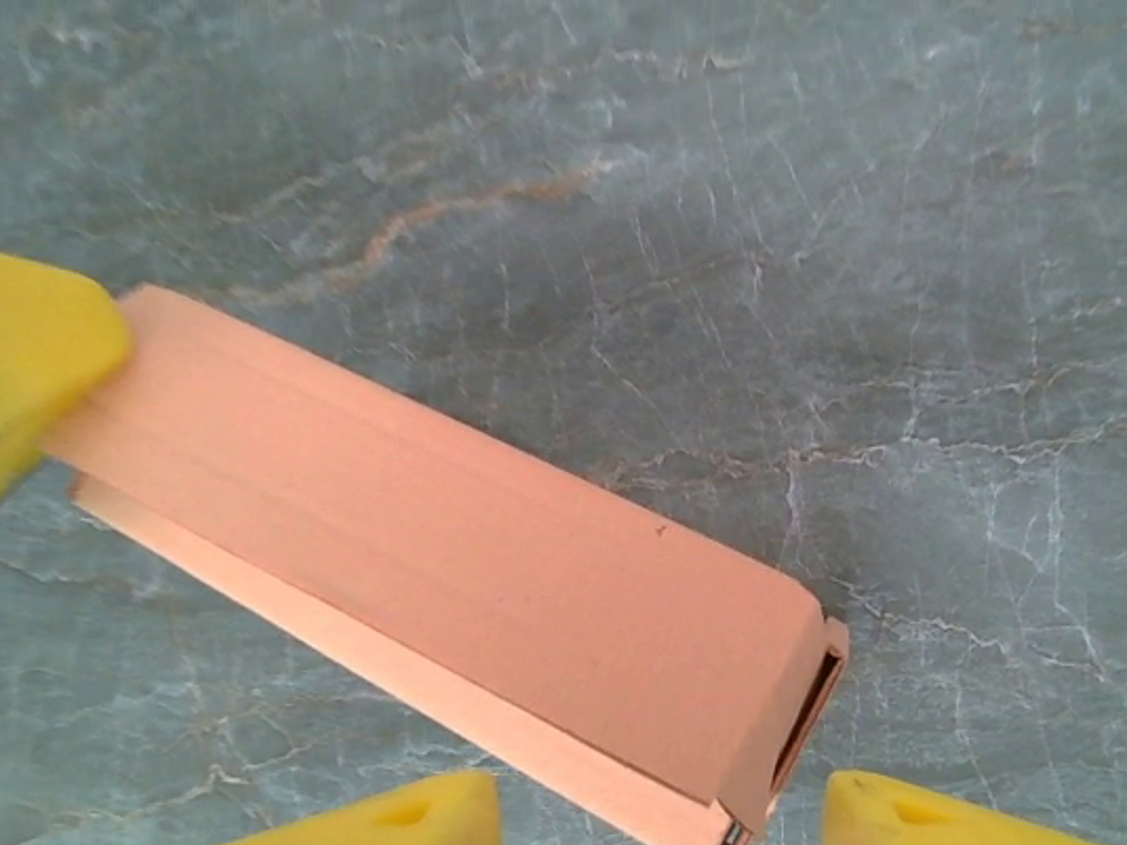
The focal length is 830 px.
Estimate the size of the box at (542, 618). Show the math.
True size ≈ 13.9 cm
Opposite edges: (107, 387), (797, 754)
Size in the image = sqrt((797 - 107)^2 + (754 - 387)^2) = 782 px
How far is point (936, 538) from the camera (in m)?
0.225
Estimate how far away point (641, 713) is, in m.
0.115
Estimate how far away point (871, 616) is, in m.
0.226
